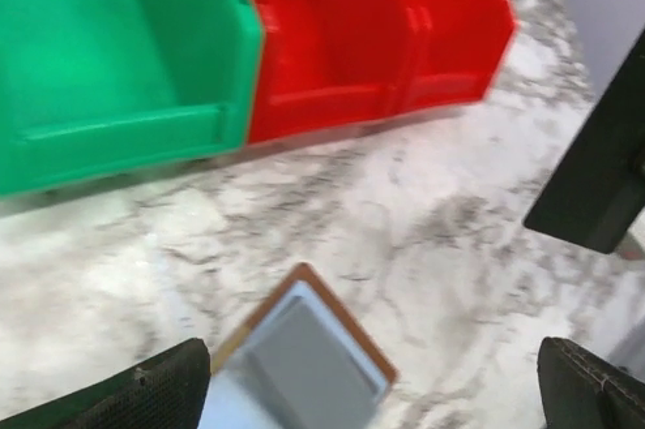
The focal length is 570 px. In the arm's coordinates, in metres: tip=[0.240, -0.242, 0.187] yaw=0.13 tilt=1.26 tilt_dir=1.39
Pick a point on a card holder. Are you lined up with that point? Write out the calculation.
Card holder: at (300, 370)
Where the gripper would land if lowered vertically: (133, 388)
Offset right in the image ≈ 0.088 m
Offset up in the image ≈ 0.013 m
Image right, in the arm's axes = (cos(yaw), sin(yaw)) = (cos(0.13), sin(0.13)) = (0.992, 0.130)
Image up, in the arm's axes = (-sin(yaw), cos(yaw)) = (-0.130, 0.992)
Move = offset right * image right + offset up * image up = 0.088 * (0.992, 0.130) + 0.013 * (-0.130, 0.992) = (0.086, 0.024) m
New position = tip + move = (0.240, -0.242) + (0.086, 0.024) = (0.326, -0.218) m
Distance to move = sqrt(0.086^2 + 0.024^2) = 0.089 m
Lined up (within 0.02 m)? 0.089 >= 0.02, so no
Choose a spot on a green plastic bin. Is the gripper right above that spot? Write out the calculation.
Green plastic bin: at (93, 56)
Where the gripper would land if lowered vertically: (133, 388)
Offset right in the image ≈ -0.040 m
Offset up in the image ≈ 0.163 m
Image right, in the arm's axes = (cos(yaw), sin(yaw)) = (cos(0.13), sin(0.13)) = (0.992, 0.130)
Image up, in the arm's axes = (-sin(yaw), cos(yaw)) = (-0.130, 0.992)
Move = offset right * image right + offset up * image up = -0.040 * (0.992, 0.130) + 0.163 * (-0.130, 0.992) = (-0.061, 0.156) m
New position = tip + move = (0.240, -0.242) + (-0.061, 0.156) = (0.179, -0.086) m
Distance to move = sqrt((-0.061)^2 + 0.156^2) = 0.168 m
Lined up (within 0.02 m)? 0.168 >= 0.02, so no
